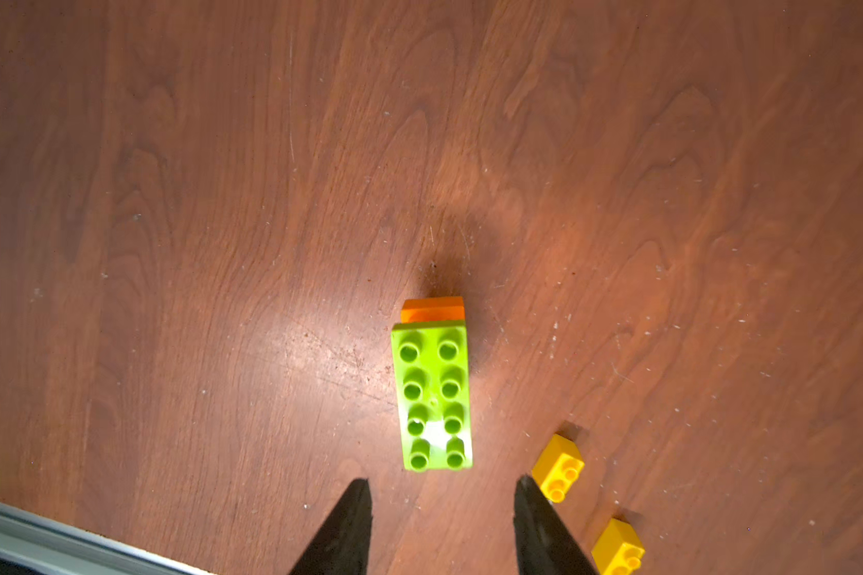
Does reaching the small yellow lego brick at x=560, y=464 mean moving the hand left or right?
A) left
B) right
B
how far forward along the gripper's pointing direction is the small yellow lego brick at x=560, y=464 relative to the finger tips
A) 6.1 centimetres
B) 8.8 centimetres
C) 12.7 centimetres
B
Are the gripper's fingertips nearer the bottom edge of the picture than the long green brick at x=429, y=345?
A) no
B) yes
B
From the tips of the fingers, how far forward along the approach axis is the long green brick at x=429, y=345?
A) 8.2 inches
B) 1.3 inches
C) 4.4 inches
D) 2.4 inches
D
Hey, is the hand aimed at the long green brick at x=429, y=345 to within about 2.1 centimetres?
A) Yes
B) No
A
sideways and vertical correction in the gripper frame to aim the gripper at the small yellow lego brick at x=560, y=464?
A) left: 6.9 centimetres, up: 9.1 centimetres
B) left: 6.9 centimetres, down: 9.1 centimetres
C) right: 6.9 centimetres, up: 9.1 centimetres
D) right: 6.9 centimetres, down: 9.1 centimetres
D
